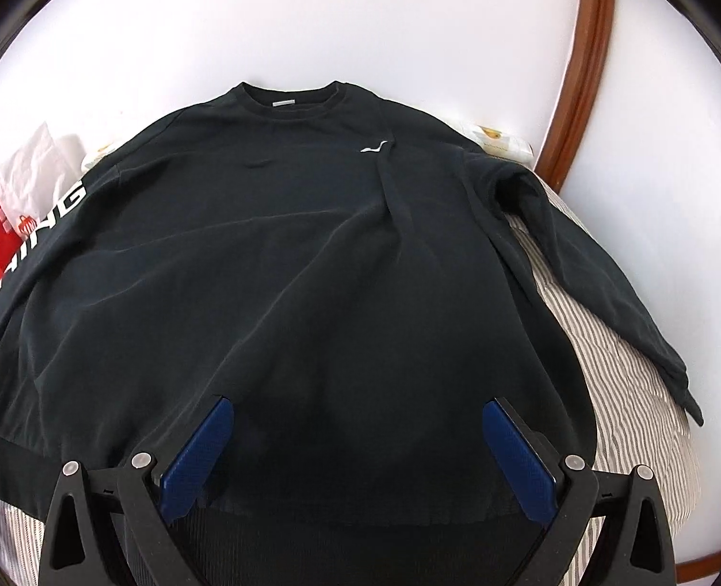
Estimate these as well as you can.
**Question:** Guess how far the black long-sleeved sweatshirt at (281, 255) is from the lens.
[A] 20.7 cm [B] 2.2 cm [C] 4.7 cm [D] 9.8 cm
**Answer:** A

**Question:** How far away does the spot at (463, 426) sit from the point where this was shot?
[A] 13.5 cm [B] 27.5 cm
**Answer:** A

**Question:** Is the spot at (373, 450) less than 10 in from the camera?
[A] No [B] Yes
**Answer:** B

